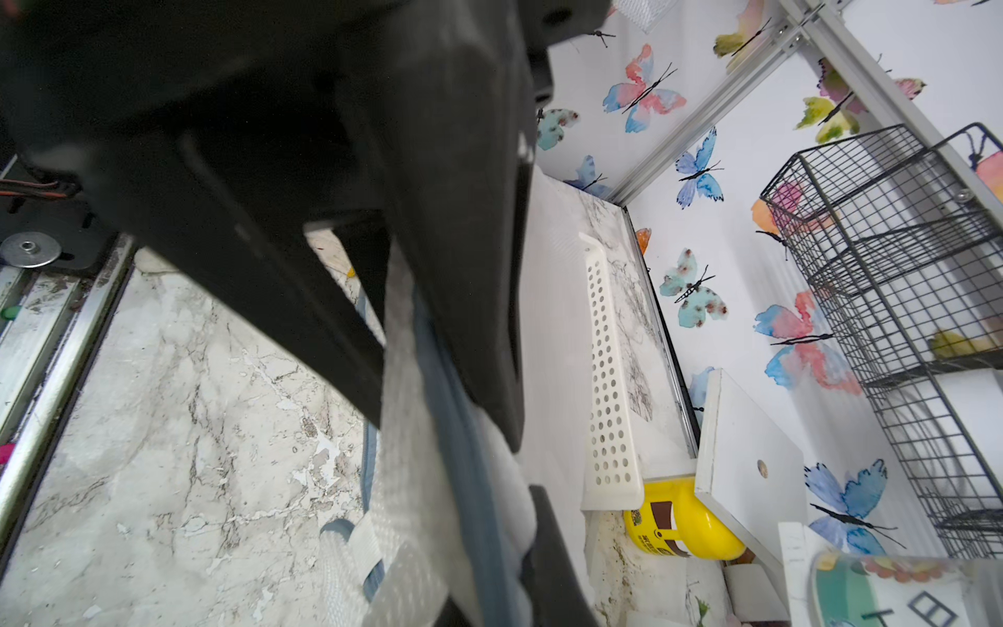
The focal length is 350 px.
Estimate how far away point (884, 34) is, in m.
0.467
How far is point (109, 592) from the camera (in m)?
0.231
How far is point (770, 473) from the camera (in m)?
0.375
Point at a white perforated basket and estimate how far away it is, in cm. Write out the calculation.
Pixel: (614, 488)
Endpoints: (611, 283), (612, 509)
Apparent span = sqrt((612 - 611)^2 + (509 - 283)^2) = 226 px
Actual span ≈ 27.0 cm
Distance from the camera = focal length * actual span / apparent span = 350 * 27.0 / 226 = 41.8 cm
